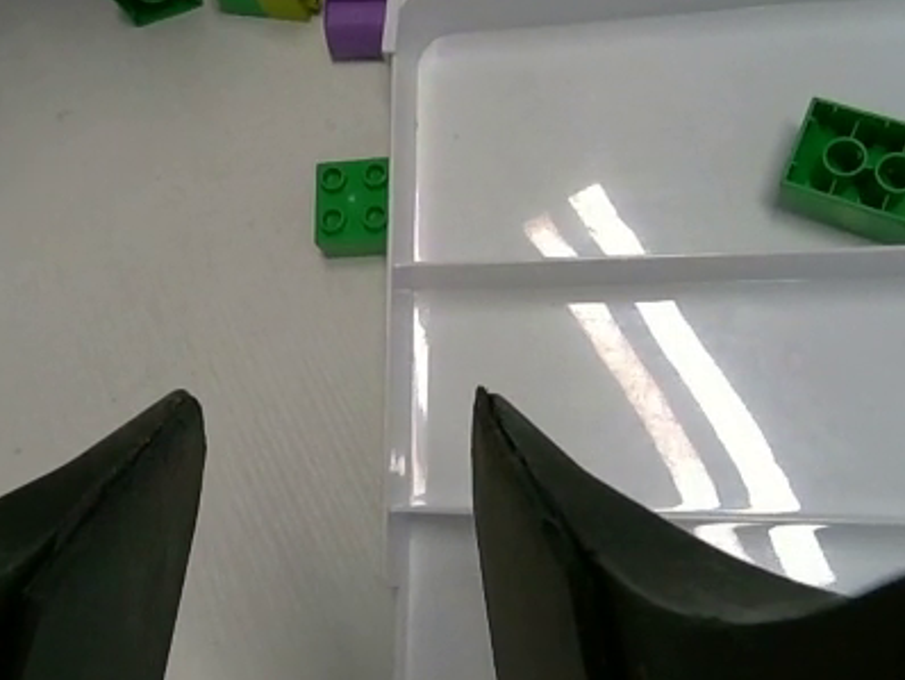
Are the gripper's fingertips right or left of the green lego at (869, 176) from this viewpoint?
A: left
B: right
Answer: A: left
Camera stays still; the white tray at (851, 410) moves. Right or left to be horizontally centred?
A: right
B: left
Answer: B: left
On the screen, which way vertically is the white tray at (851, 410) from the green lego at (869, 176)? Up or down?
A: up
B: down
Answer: B: down
